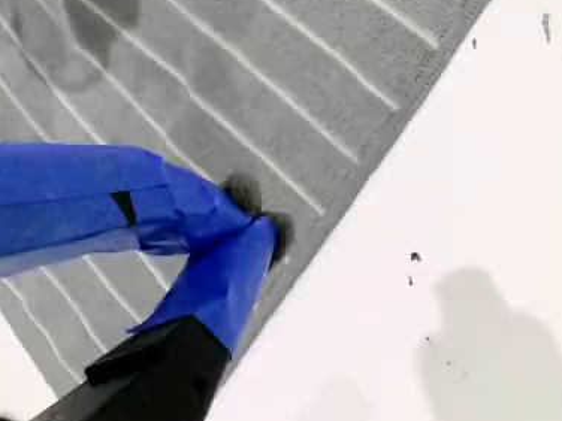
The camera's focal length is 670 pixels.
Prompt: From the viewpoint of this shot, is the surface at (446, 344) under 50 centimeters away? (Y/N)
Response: Y

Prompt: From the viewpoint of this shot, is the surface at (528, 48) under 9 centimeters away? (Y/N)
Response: N

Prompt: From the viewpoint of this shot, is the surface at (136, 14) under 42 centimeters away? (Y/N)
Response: Y

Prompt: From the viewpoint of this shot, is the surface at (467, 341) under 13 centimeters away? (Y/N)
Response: N

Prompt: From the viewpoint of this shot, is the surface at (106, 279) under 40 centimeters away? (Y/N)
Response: Y

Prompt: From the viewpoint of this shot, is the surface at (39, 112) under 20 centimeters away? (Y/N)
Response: N

